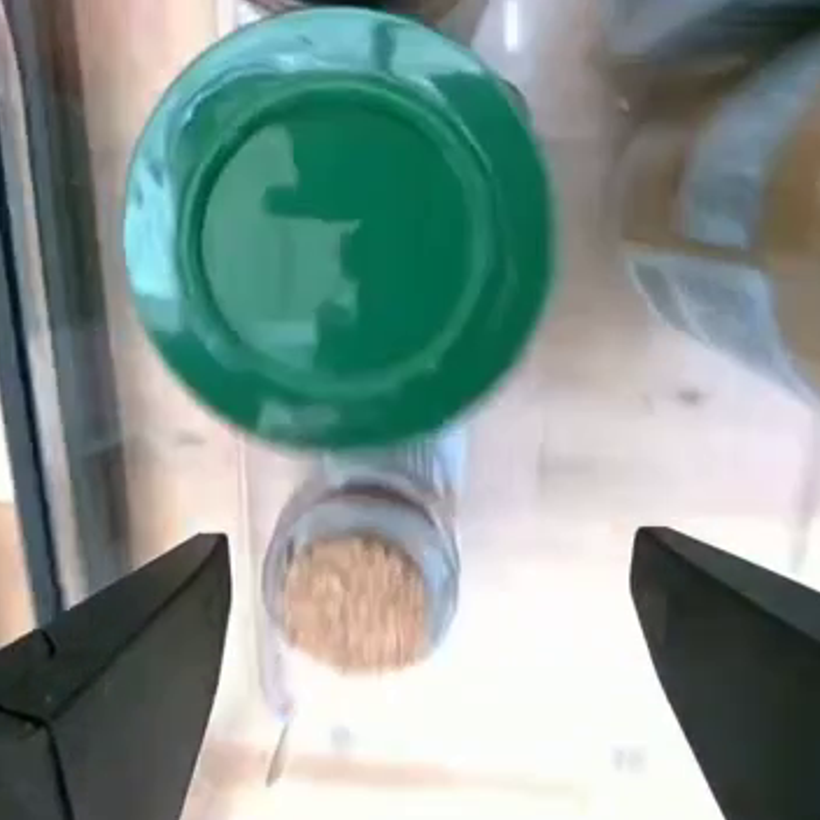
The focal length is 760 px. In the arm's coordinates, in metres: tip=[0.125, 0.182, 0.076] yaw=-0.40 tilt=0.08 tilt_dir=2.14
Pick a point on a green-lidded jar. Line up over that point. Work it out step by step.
Green-lidded jar: pixel (336, 224)
Going straight down, the gripper lands at: (418, 400)
Error right in the picture ≈ -0.009 m
Error up in the picture ≈ 0.047 m
Picture right, in the arm's axes = (cos(yaw), sin(yaw)) = (cos(-0.40), sin(-0.40)) = (0.921, -0.389)
Picture up, in the arm's axes = (-sin(yaw), cos(yaw)) = (0.389, 0.921)
Move = error right · picture right + error up · picture up = -0.009 · (0.921, -0.389) + 0.047 · (0.389, 0.921) = (0.010, 0.047) m
New position = tip + move = (0.125, 0.182) + (0.010, 0.047) = (0.135, 0.229) m
Distance to move = √(0.010² + 0.047²) = 0.048 m
Lined up already (within 0.02 m)? 0.048 ≥ 0.02, so no
